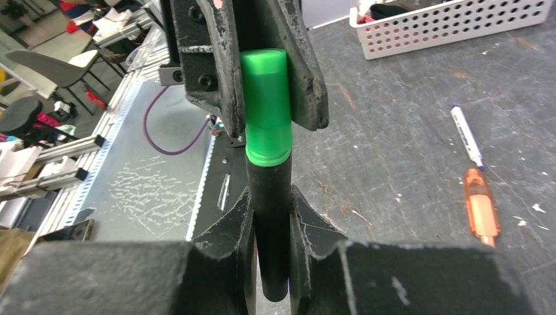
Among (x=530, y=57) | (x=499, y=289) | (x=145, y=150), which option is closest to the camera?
(x=499, y=289)

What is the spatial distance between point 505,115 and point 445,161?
0.337 feet

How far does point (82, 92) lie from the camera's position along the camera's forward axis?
10.843ft

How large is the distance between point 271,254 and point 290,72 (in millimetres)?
72

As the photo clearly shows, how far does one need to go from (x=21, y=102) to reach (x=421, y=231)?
268.5 cm

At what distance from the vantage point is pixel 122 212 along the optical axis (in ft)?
1.922

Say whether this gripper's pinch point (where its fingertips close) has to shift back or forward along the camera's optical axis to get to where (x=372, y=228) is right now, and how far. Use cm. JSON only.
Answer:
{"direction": "forward", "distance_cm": 22.1}

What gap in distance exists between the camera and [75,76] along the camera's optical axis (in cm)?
241.5

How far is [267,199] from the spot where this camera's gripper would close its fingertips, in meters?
0.046

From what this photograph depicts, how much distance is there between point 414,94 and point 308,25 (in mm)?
415

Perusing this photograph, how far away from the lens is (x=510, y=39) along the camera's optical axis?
44.5 cm

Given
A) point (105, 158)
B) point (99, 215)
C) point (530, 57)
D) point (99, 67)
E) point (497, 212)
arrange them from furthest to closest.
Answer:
point (99, 67) → point (105, 158) → point (99, 215) → point (530, 57) → point (497, 212)

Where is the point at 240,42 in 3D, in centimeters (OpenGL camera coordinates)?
(-1.2, 3.7, -9.2)

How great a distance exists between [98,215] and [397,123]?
0.631m

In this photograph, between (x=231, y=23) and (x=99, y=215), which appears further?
(x=99, y=215)

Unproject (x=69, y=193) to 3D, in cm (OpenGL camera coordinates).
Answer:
(-52.5, -9.0, -71.0)

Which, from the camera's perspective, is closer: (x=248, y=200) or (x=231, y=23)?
(x=231, y=23)

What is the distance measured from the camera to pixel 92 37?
138.9 centimetres

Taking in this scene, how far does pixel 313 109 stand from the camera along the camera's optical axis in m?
0.081

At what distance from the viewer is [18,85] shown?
412.5 cm

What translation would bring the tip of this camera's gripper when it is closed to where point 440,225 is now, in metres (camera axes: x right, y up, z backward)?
(0.200, -0.064, -0.191)

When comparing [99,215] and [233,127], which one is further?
[99,215]

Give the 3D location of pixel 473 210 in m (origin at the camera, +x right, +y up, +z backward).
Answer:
(0.227, -0.061, -0.324)

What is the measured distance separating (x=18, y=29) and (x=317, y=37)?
7487 mm

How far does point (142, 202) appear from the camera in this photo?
58.0cm

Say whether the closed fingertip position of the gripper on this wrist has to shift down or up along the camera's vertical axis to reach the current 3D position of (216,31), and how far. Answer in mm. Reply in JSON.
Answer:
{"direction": "up", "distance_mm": 53}

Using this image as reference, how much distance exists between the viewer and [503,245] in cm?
30.6
